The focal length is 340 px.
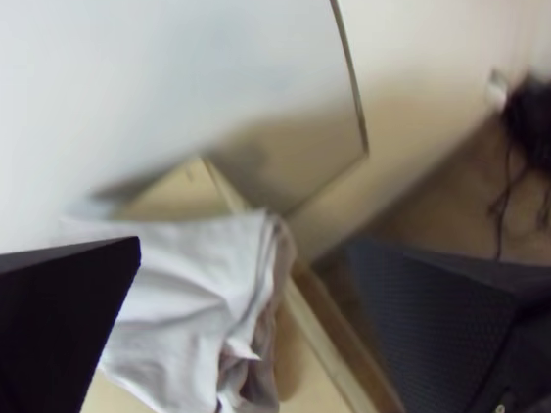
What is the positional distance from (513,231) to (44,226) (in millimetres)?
1240

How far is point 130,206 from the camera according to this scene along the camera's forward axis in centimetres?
39.6

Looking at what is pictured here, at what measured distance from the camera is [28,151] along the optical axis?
1.019ft

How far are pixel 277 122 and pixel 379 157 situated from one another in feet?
1.09

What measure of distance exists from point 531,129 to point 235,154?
108.4cm

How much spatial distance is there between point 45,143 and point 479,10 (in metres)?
0.84

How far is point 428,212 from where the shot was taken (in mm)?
1031

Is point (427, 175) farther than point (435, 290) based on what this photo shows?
Yes

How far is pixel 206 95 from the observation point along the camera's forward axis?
39.4 centimetres

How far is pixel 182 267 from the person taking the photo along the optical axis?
30.0cm

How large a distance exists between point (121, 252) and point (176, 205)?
0.951 ft

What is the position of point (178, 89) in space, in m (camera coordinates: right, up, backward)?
(-0.114, 0.137, -0.368)

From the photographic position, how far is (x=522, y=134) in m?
0.97

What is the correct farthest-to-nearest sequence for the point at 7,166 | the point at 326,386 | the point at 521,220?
the point at 521,220
the point at 7,166
the point at 326,386

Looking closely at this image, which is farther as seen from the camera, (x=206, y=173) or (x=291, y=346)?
(x=206, y=173)

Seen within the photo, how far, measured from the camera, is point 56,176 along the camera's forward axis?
1.164 feet

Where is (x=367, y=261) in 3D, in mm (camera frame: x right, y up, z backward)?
(29, -18, -103)

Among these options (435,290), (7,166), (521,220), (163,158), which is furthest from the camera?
(521,220)

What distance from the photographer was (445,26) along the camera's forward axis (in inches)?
20.87

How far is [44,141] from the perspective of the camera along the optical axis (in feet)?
1.03

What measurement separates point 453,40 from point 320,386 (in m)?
0.68

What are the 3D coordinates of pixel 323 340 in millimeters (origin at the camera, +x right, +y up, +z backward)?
(42, -114, -268)
